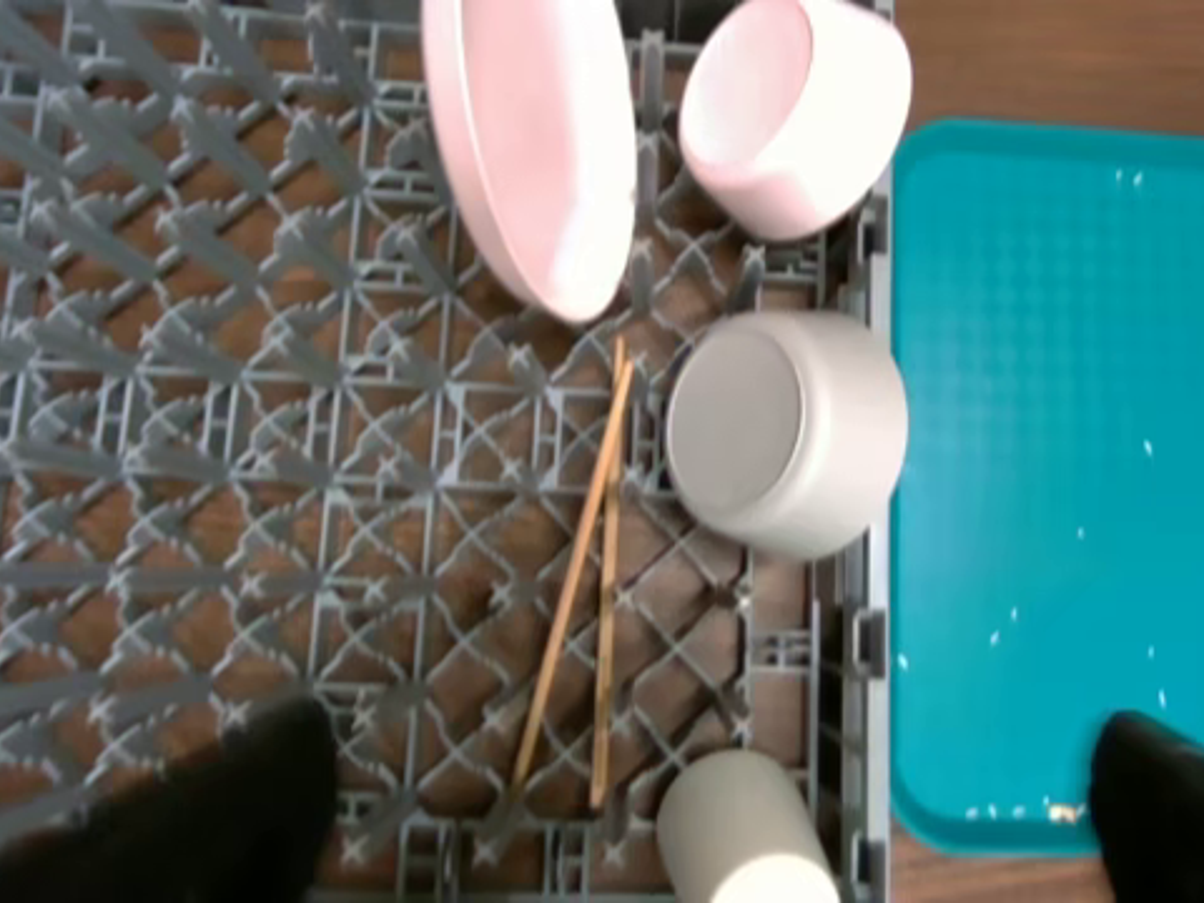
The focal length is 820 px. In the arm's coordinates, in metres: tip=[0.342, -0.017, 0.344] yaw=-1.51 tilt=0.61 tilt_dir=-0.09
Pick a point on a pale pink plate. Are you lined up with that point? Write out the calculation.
Pale pink plate: pixel (528, 71)
Where the gripper would land if lowered straight down: (646, 613)
Offset right in the image ≈ -0.059 m
Offset up in the image ≈ 0.238 m
Image right, in the arm's axes = (cos(yaw), sin(yaw)) = (cos(-1.51), sin(-1.51)) = (0.061, -0.998)
Image up, in the arm's axes = (-sin(yaw), cos(yaw)) = (0.998, 0.061)
Move = offset right × image right + offset up × image up = -0.059 × (0.061, -0.998) + 0.238 × (0.998, 0.061) = (0.234, 0.073) m
Target = tip + move = (0.342, -0.017) + (0.234, 0.073) = (0.576, 0.056) m
Length of the move = √(0.234² + 0.073²) = 0.245 m
Lined up (within 0.02 m)? 0.245 ≥ 0.02, so no
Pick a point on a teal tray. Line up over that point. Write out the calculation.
Teal tray: pixel (1142, 522)
Where the gripper would land if lowered straight down: (646, 613)
Offset right in the image ≈ 0.286 m
Offset up in the image ≈ 0.052 m
Image right, in the arm's axes = (cos(yaw), sin(yaw)) = (cos(-1.51), sin(-1.51)) = (0.061, -0.998)
Image up, in the arm's axes = (-sin(yaw), cos(yaw)) = (0.998, 0.061)
Move = offset right × image right + offset up × image up = 0.286 × (0.061, -0.998) + 0.052 × (0.998, 0.061) = (0.069, -0.282) m
Target = tip + move = (0.342, -0.017) + (0.069, -0.282) = (0.411, -0.299) m
Length of the move = √(0.069² + (-0.282)²) = 0.290 m
Lined up before moving (within 0.02 m)? 0.290 ≥ 0.02, so no
